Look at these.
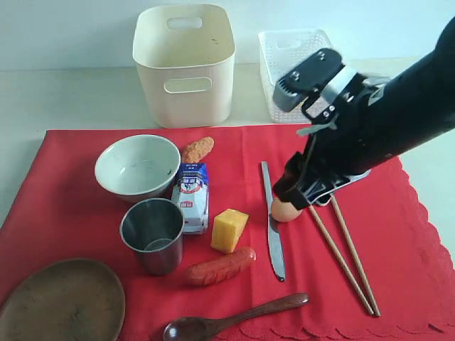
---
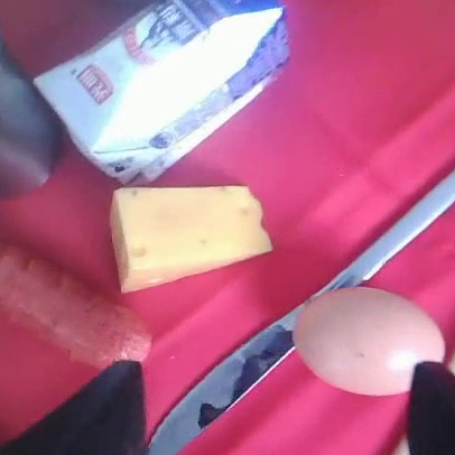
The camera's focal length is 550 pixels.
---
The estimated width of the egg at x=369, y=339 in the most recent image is 5.9 centimeters.
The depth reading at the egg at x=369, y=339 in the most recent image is 20.7 centimeters.
